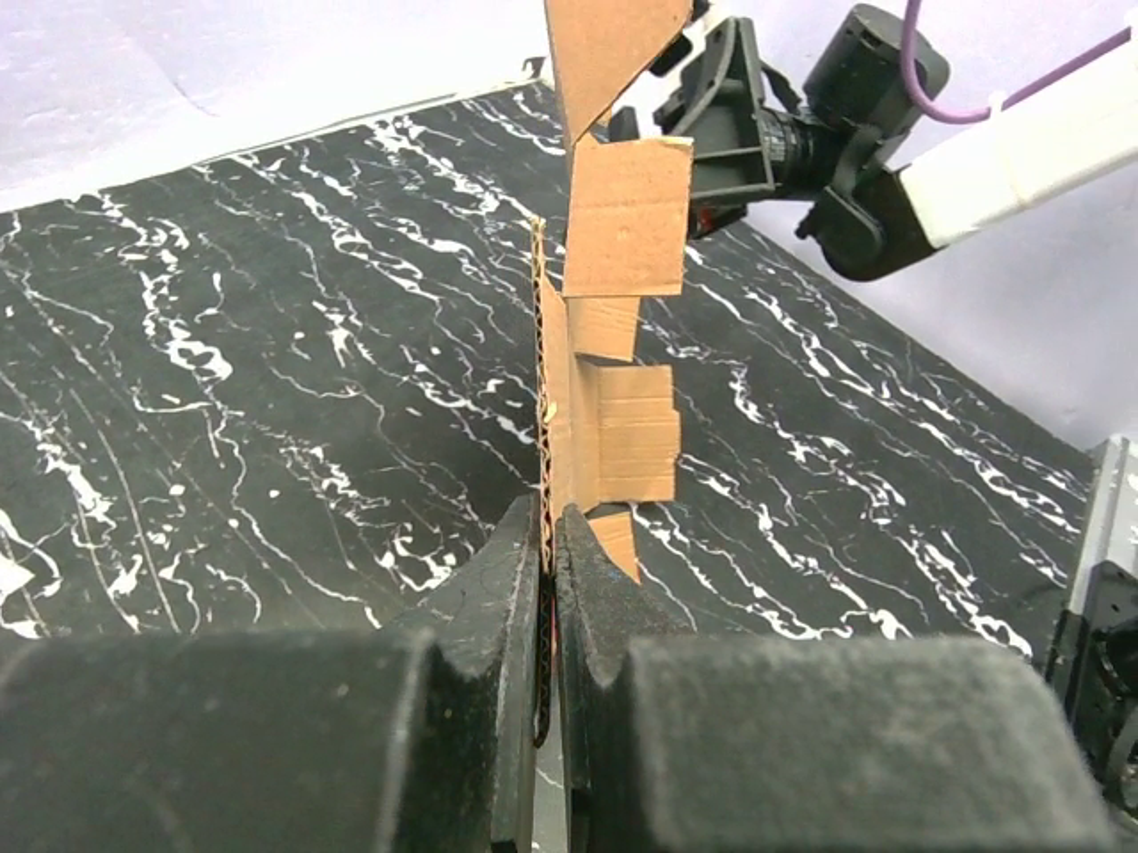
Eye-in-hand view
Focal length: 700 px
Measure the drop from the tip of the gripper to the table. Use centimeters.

22.5 cm

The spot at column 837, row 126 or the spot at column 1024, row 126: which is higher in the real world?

The spot at column 1024, row 126

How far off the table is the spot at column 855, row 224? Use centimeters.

15.4 cm

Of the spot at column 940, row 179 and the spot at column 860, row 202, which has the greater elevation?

The spot at column 940, row 179

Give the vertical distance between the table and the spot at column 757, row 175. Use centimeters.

18.1 cm

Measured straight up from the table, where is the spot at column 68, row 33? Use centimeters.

8.9 cm

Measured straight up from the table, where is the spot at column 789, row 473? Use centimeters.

0.0 cm

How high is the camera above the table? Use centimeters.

34.6 cm

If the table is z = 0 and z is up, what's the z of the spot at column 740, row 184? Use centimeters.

17.6 cm

